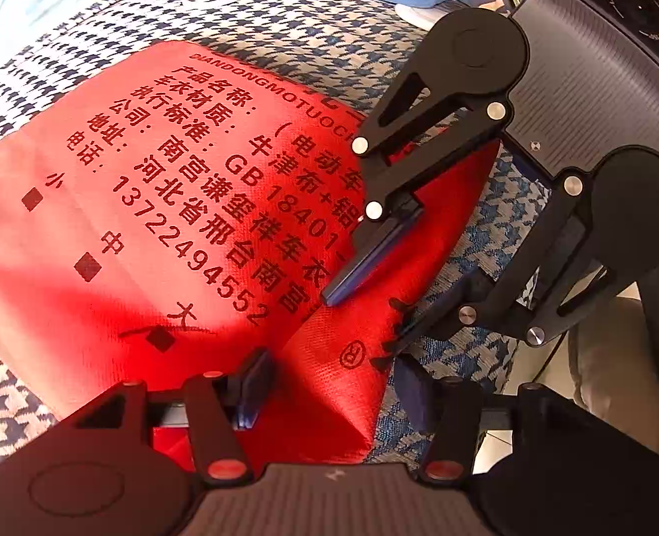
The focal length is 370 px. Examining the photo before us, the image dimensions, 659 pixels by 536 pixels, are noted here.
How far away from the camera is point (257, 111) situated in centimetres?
17.2

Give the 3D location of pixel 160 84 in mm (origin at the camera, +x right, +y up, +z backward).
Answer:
(-94, 101, -170)

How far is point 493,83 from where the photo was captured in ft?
0.334

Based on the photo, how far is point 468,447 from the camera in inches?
2.37

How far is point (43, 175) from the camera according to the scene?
132 mm

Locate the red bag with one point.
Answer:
[142,206]

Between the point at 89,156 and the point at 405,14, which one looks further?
the point at 405,14

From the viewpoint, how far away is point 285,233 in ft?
0.501

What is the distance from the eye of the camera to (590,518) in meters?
0.034

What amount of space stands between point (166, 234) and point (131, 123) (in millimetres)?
68

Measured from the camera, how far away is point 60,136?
0.141 metres

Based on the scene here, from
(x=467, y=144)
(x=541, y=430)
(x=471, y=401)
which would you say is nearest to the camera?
(x=541, y=430)

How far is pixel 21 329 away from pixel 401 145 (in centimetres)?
16.9

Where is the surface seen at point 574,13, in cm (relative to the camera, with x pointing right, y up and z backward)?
(8.0, 8.5, -7.9)

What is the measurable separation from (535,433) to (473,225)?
0.455 feet

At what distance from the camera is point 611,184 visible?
0.088 meters

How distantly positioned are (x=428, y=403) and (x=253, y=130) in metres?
0.141

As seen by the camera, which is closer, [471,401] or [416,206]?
[471,401]
